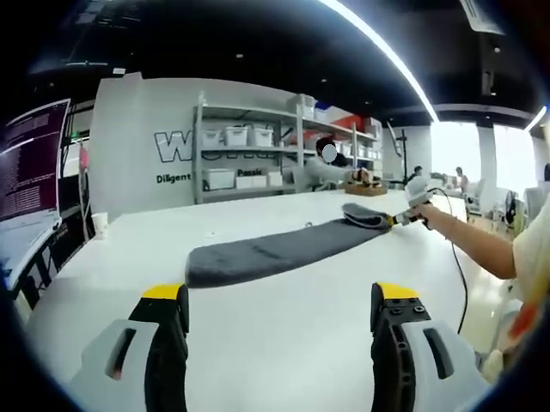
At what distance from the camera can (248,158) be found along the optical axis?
2.931 m

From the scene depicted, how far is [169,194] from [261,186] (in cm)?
139.1

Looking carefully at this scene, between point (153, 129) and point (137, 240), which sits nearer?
point (137, 240)

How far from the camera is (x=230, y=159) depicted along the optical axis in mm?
2772

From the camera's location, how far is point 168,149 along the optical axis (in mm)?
2217

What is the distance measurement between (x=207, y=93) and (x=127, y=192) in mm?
1949

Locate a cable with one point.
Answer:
(461, 274)

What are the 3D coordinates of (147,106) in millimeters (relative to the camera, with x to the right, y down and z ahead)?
(-1937, -1475, 1873)

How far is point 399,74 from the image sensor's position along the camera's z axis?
2.137m

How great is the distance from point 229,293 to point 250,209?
63.5cm

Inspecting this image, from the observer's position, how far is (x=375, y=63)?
2016mm

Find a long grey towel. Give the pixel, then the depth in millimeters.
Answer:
(275, 248), 396 millimeters

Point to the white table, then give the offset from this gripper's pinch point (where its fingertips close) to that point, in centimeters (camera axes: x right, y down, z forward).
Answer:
[284,342], offset (0.9, 10.0, 3.4)

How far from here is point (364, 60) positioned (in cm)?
197.8

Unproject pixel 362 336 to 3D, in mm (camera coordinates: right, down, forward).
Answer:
(96, 150, 152)

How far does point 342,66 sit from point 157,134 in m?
3.104

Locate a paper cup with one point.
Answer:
[100, 225]

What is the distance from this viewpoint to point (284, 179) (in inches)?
123.79

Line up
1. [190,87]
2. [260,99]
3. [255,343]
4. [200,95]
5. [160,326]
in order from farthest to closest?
[260,99]
[190,87]
[200,95]
[255,343]
[160,326]

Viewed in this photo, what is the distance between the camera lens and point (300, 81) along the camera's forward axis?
2814mm

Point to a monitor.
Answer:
(31, 159)

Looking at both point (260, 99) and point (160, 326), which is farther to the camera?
point (260, 99)
